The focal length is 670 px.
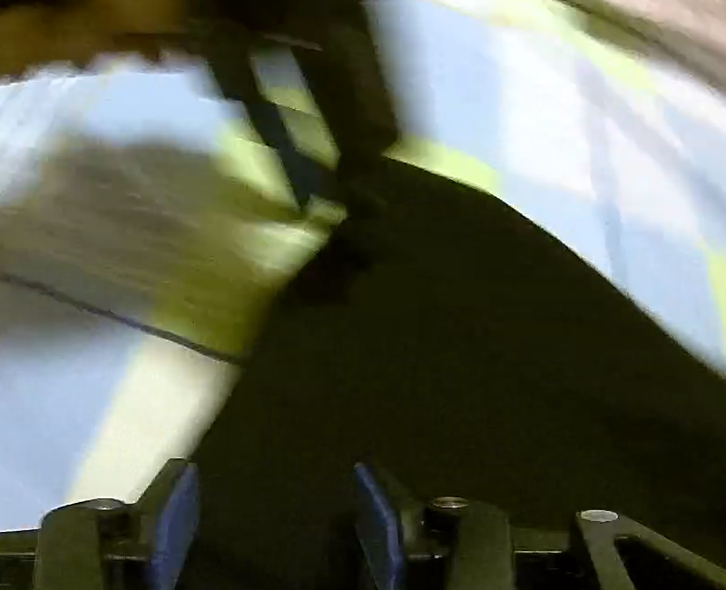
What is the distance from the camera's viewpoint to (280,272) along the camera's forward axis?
243 mm

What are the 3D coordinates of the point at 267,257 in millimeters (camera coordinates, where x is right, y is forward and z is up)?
(-35, 246, 14)

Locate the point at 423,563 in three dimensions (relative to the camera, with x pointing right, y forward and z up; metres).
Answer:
(0.009, 0.089, -0.037)

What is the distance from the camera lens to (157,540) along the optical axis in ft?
0.289

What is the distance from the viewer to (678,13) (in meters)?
0.498

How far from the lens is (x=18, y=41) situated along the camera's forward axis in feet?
0.516

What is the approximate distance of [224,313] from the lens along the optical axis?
0.226m

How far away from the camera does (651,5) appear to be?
497mm

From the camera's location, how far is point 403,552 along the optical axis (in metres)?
0.090

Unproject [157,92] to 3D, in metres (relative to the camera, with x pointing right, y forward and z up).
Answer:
(-0.092, 0.288, 0.094)

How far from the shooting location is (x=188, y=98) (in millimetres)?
291

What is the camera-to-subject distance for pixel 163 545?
0.292ft
